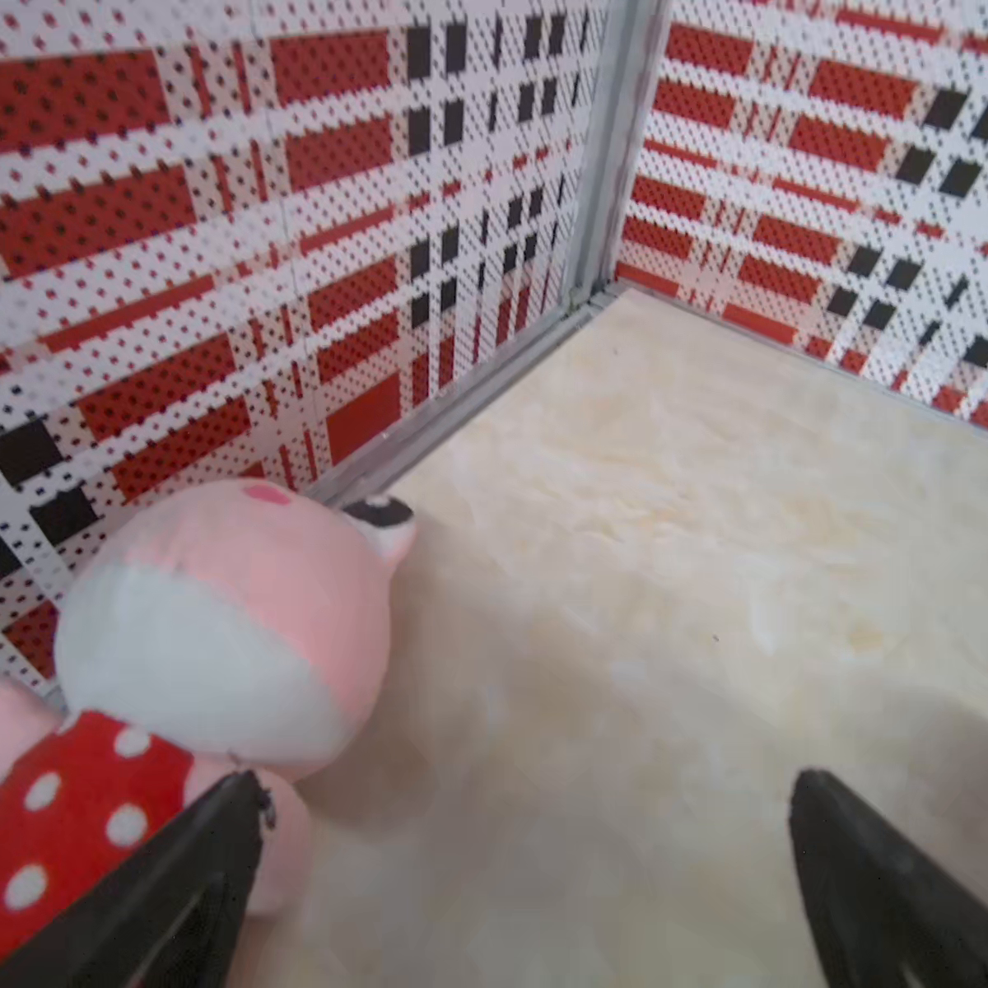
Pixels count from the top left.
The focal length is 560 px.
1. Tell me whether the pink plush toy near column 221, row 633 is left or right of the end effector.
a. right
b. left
b.
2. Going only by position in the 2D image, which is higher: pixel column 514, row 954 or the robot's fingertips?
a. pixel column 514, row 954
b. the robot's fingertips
b.
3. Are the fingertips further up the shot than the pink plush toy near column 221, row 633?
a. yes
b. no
b.
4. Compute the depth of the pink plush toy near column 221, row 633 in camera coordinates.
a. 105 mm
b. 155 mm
b.
